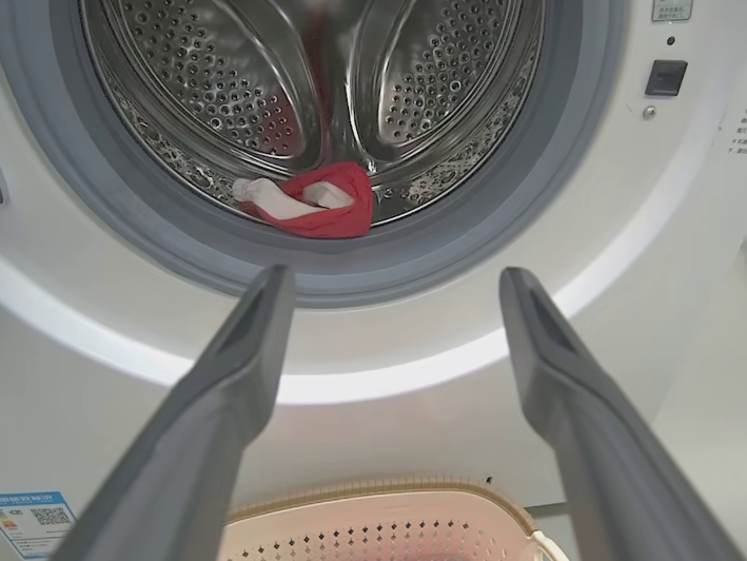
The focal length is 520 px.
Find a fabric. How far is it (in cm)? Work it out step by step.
Position in the image: (318, 205)
Endpoints: (257, 215), (372, 195)
Span in the image = √((372 - 257)² + (215 - 195)²) = 117 px
Physical span ≈ 8.4 cm
Depth = focal length × physical span / span in the image = 520 × 8.4 / 117 = 37.3 cm
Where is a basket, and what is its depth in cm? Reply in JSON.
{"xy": [412, 521], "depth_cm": 42.1}
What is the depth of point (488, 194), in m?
0.340
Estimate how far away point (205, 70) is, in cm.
59.6
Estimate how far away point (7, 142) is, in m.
0.261
